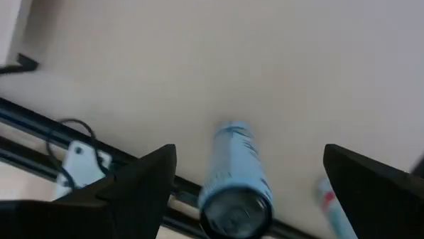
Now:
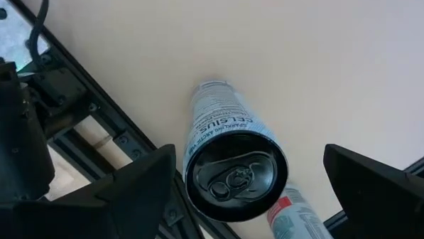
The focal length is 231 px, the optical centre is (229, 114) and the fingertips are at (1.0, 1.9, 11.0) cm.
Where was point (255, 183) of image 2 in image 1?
[251, 219]
